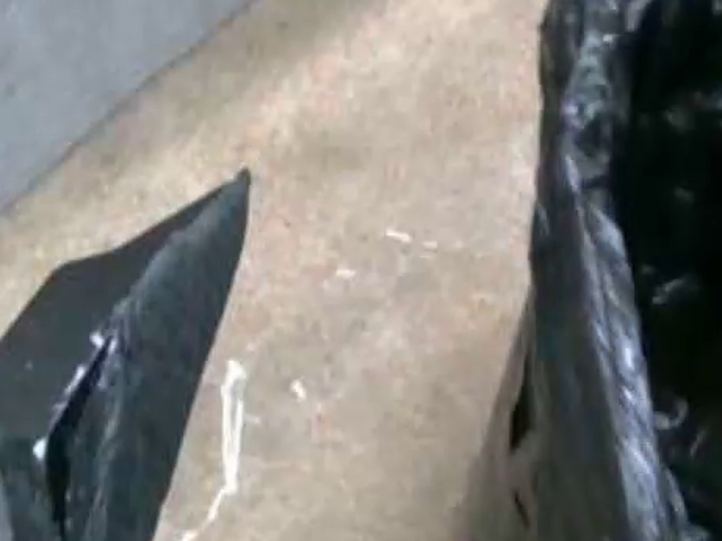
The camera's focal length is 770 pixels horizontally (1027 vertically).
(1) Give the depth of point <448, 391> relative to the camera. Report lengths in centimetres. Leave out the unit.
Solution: 42.8
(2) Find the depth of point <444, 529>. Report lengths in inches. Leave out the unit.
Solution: 15.8
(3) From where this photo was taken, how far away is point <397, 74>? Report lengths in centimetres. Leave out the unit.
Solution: 50.7
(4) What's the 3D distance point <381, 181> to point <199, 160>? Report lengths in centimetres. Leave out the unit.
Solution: 10.7
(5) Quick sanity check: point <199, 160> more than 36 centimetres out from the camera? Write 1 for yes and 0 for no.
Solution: 1
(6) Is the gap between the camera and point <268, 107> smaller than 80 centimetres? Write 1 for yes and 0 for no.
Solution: 1
